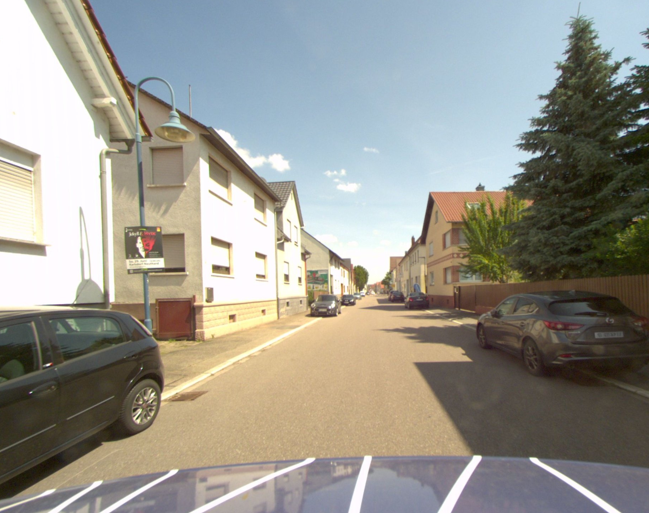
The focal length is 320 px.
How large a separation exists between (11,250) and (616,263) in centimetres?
1133

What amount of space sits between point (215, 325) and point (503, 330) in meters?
9.28

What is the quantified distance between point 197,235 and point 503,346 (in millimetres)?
9585

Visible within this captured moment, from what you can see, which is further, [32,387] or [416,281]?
[416,281]

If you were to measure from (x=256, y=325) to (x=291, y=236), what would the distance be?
923cm

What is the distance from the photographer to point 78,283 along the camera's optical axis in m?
6.70

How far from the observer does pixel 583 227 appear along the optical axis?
9110mm

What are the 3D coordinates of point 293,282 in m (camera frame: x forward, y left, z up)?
(22.78, 1.97, -1.89)

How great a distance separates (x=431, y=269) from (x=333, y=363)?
25502 mm

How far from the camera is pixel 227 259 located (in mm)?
13457

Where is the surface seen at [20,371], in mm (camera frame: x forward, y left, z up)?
(2877, 2413, -948)

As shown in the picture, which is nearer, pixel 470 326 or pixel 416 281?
pixel 470 326

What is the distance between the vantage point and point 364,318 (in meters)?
18.6

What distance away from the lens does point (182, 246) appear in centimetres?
1131

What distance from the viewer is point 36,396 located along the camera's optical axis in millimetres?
2843

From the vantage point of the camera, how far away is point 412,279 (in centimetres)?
4590

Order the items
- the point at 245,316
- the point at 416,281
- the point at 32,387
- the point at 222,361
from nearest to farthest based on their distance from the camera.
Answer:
the point at 32,387 < the point at 222,361 < the point at 245,316 < the point at 416,281

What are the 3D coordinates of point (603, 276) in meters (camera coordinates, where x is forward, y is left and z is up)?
(7.91, -7.66, -0.51)

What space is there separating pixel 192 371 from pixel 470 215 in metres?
15.8

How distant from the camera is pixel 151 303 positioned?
447 inches

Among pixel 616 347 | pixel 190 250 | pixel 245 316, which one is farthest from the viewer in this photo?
pixel 245 316

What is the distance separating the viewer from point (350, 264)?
7776 centimetres

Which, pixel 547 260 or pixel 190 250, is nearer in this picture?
pixel 547 260
